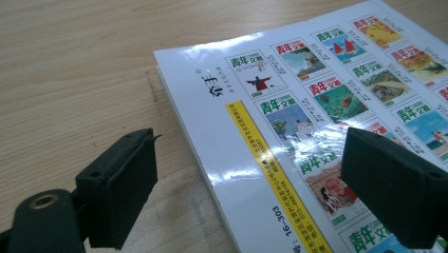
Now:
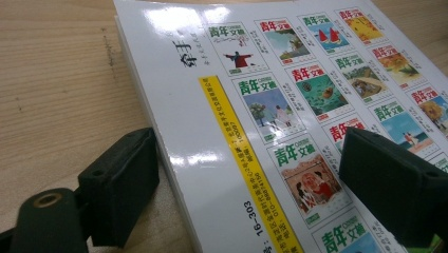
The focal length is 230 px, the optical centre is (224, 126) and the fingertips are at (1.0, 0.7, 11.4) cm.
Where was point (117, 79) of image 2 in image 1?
[161, 112]
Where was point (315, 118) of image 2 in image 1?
[335, 127]
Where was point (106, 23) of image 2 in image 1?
[148, 67]
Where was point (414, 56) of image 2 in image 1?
[441, 52]
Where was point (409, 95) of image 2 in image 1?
[436, 93]
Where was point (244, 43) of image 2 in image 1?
[263, 68]
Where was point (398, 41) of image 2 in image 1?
[421, 39]
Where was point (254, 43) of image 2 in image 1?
[272, 66]
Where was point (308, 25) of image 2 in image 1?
[322, 41]
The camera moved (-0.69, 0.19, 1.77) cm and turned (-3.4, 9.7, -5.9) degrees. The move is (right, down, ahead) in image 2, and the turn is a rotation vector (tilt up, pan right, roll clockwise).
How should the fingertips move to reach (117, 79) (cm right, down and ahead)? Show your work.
Match in image 1: (161, 112)
Lens distortion: small
With the camera's turn undone = (161, 112) rotated by (3.4, -9.7, 5.9) degrees = (119, 88)
Disparity in y = 88 - 79 = 9 px, too small to triangulate
Depth: about 12.1 cm
Right of the camera = (x - centre x) * depth / focal length = (117 - 224) * 12.1 / 230 = -5.6 cm
Down from the camera = (y - centre y) * depth / focal length = (79 - 126) * 12.1 / 230 = -2.5 cm
From the fingertips = (right, down, depth) - fingertips = (-5.6, -2.5, 12.1) - (1.0, 0.7, 11.4) = (-6.6, -3.2, 0.7) cm
Would closing now pinch that exact spot? no
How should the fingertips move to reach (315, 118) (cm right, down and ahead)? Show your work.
Match in image 1: (335, 127)
Lens distortion: small
With the camera's turn undone = (335, 127) rotated by (3.4, -9.7, 5.9) degrees = (290, 122)
Disparity in x = 290 - 315 = -25 px
Pixels from centre = 290 - 224 = 66 px
Depth = (focal length * move right - pixels from centre * move ahead) / disparity = (230 * (-0.69) - 66 * 1.77) / (-25) = (-158.7 - 116.82) / (-25) = -275.52 / (-25) = 11.0 cm
Right of the camera = (x - centre x) * depth / focal length = (315 - 224) * 11.0 / 230 = 4.4 cm
Down from the camera = (y - centre y) * depth / focal length = (118 - 126) * 11.0 / 230 = -0.4 cm
From the fingertips = (right, down, depth) - fingertips = (4.4, -0.4, 11.0) - (1.0, 0.7, 11.4) = (3.4, -1.1, -0.4) cm
Would closing now pinch that exact spot? maybe
